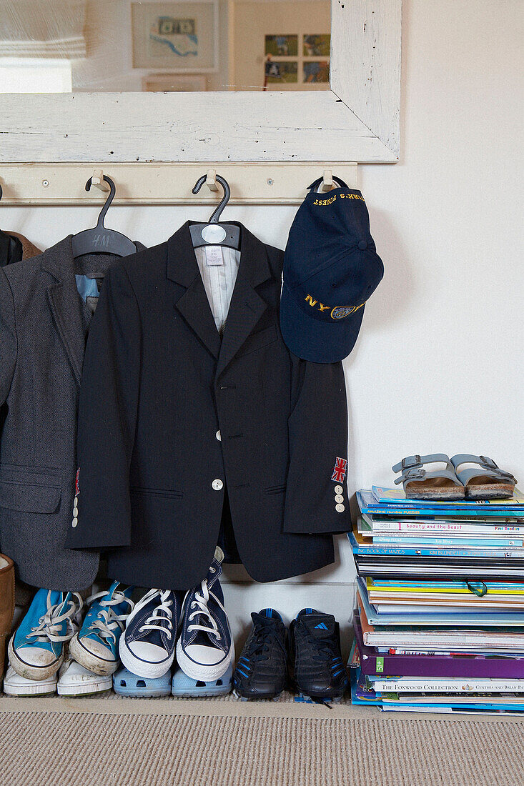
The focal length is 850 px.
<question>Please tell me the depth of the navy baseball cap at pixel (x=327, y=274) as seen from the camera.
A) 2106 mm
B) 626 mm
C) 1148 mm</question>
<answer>C</answer>
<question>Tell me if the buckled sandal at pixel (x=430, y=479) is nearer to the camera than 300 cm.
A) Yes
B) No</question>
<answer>A</answer>
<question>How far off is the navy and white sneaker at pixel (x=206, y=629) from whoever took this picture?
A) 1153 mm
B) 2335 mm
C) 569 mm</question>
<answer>A</answer>
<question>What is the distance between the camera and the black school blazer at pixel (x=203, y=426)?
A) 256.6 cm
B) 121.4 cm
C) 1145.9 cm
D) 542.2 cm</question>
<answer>B</answer>
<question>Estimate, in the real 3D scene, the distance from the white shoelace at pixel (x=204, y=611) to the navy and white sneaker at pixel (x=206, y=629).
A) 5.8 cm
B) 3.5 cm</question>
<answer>B</answer>
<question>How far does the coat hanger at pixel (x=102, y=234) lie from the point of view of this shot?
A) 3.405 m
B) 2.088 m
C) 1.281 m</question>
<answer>C</answer>
